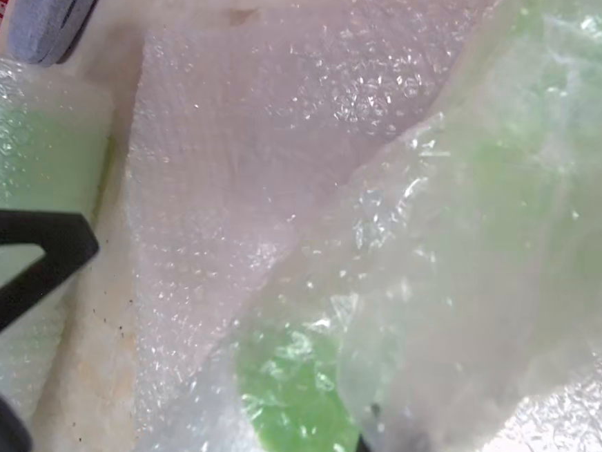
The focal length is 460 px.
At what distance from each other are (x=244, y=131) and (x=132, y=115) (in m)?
0.132

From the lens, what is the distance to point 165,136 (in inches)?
15.03

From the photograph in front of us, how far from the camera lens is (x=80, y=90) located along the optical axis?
37.0 cm

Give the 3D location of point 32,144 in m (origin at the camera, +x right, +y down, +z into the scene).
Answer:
(-0.181, -0.055, 0.360)

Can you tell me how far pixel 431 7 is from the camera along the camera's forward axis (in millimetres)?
253

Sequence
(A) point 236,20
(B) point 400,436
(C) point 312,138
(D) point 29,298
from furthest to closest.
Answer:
(A) point 236,20
(C) point 312,138
(D) point 29,298
(B) point 400,436

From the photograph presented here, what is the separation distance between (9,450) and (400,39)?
242 millimetres

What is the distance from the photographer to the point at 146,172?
38.8 centimetres

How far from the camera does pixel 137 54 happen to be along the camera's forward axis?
16.58 inches

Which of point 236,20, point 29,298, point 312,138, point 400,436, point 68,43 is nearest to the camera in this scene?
point 400,436

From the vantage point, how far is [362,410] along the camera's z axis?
0.307 feet

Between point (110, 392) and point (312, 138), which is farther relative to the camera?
point (110, 392)

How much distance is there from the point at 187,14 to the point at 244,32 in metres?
0.072

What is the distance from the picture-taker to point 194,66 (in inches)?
14.68

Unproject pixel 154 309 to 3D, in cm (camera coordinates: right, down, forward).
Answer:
(-9.9, 5.4, 35.9)

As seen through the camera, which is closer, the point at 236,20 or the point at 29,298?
the point at 29,298

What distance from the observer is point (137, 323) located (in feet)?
1.213

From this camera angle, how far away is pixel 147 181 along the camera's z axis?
38.7 cm

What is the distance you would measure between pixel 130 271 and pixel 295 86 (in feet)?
0.605

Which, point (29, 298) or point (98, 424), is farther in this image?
point (98, 424)

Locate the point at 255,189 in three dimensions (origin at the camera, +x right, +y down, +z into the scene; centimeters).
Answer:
(-2.7, -2.3, 31.5)

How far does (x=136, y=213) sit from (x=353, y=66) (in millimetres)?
206

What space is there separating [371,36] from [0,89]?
0.824 ft
